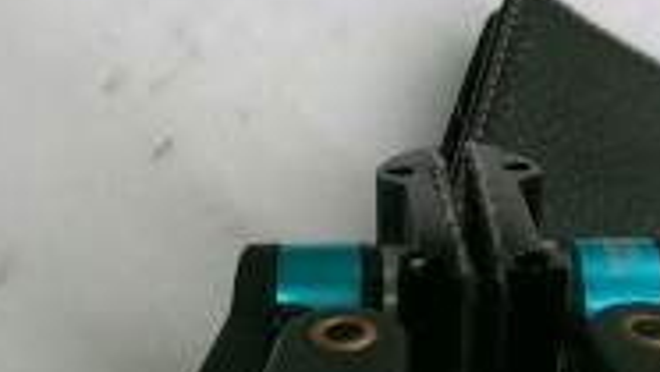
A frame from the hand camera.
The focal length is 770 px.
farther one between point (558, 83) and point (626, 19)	point (626, 19)
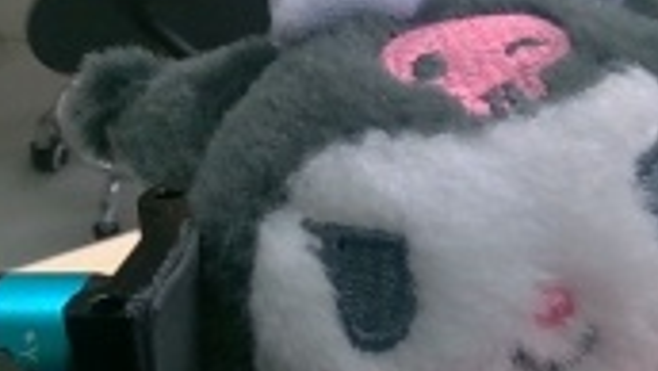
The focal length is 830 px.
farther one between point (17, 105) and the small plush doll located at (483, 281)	point (17, 105)
